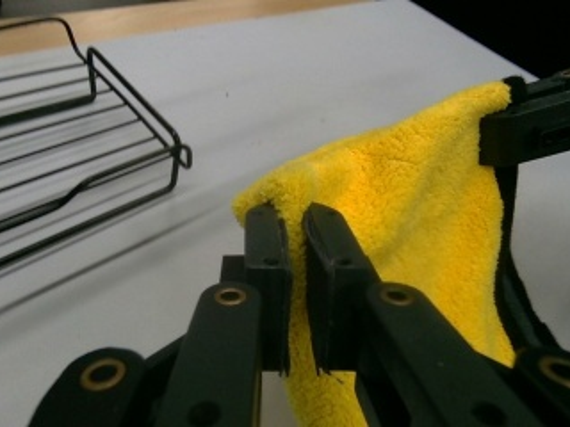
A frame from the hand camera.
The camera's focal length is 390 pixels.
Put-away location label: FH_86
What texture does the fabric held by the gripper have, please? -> Soft and fluffy, like terry or microfibre.
What's the straight distance from point (499, 77) over to point (139, 75)? I need it in cm. Digits only. -> 43.4
Depth of the cloth at (408, 205) from the viewer? I need it in cm. Digits only. -> 13.9
Roughly how far is the cloth at (408, 205) from point (421, 233) in the actual scene? I need it in cm. Digits only. -> 2.1
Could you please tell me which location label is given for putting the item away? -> The location label given is FH_86.
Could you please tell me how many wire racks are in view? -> There is one wire rack in view.
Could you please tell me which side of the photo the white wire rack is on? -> The rack is black, on the left.
distance from camera to point (499, 77)? I need it in cm. Digits only. -> 50.3
